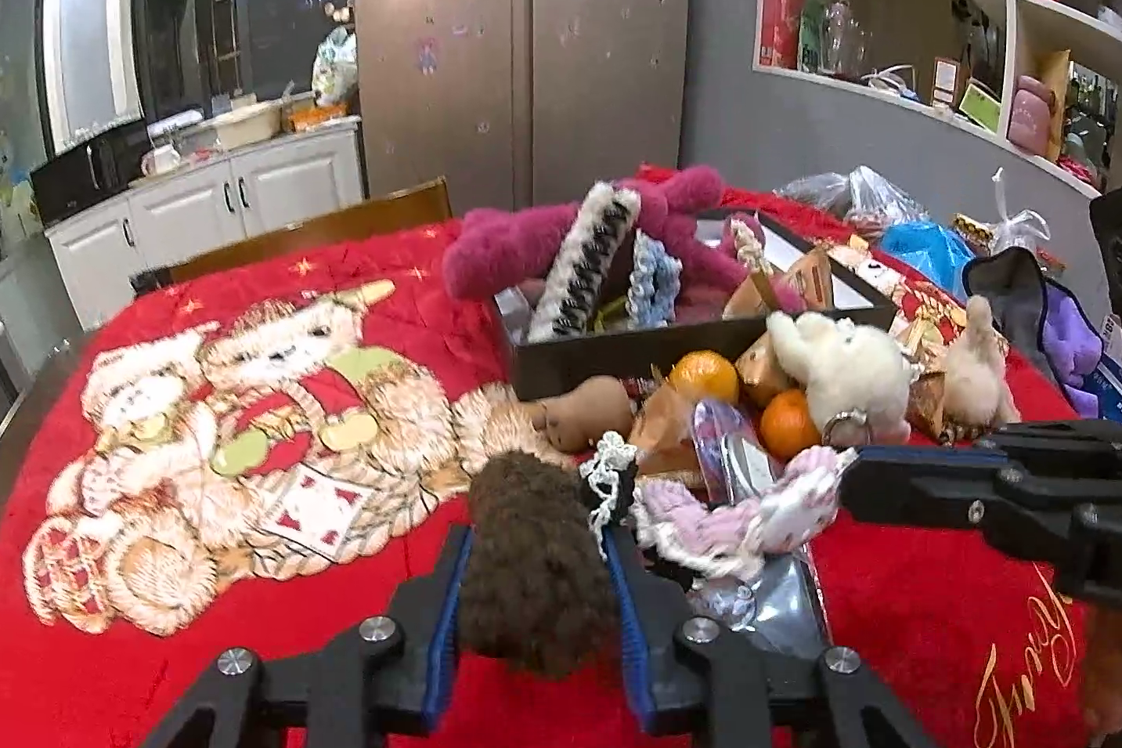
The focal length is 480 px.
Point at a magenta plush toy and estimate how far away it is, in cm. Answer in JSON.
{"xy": [500, 248], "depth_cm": 25.8}
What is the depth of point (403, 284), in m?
0.382
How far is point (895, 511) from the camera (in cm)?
9.8
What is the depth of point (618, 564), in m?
0.101
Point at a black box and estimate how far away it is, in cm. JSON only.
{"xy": [544, 368], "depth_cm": 25.6}
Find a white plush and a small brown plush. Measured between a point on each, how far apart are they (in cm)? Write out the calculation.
White plush: pixel (849, 365), depth ≈ 17.9 cm
Small brown plush: pixel (535, 591), depth ≈ 9.0 cm
Difference across the image ≈ 14.8 cm
Depth difference = 17.9 - 9.0 = 8.9 cm
Distance = √(difference across the image² + depth difference²) = √(14.8² + 8.9²) = 17.3 cm
